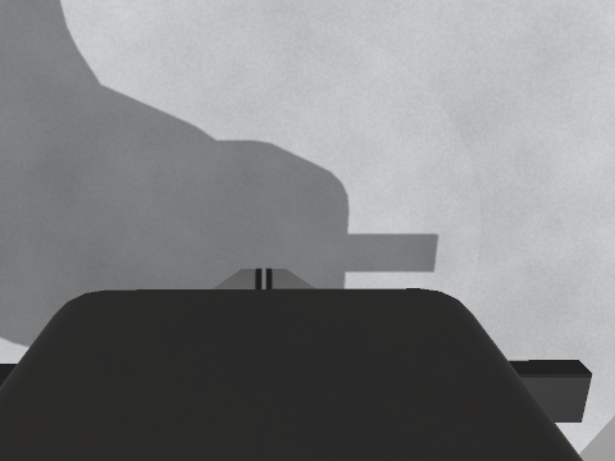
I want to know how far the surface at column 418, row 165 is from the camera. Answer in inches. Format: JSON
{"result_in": 6.6}

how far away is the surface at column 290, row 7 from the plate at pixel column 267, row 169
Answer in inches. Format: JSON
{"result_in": 1.8}

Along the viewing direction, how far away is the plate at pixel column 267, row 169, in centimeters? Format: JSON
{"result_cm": 16.5}

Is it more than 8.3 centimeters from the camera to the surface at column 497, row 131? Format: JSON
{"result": true}

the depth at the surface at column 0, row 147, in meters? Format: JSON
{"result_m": 0.155}

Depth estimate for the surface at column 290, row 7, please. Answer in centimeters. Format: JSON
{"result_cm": 14.9}

